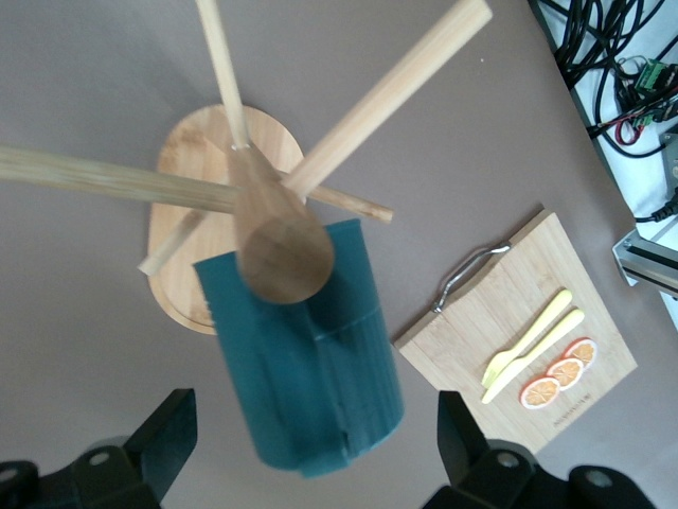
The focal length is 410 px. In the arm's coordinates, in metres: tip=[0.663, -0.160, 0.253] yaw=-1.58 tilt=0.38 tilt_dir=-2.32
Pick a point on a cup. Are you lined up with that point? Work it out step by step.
Cup: pixel (302, 370)
Where the gripper would land: (316, 414)
Error right in the picture ≈ -0.006 m
Error up in the picture ≈ 0.030 m
Picture right, in the arm's axes = (cos(yaw), sin(yaw)) = (cos(-1.58), sin(-1.58)) = (-0.009, -1.000)
Picture up, in the arm's axes = (-sin(yaw), cos(yaw)) = (1.000, -0.009)
Move = error right * picture right + error up * picture up = -0.006 * (-0.009, -1.000) + 0.030 * (1.000, -0.009) = (0.030, 0.006) m
Goal = tip + move = (0.663, -0.160) + (0.030, 0.006) = (0.693, -0.154) m
Distance to move = sqrt(0.030^2 + 0.006^2) = 0.031 m
Lined up (within 0.02 m)? 0.031 >= 0.02, so no
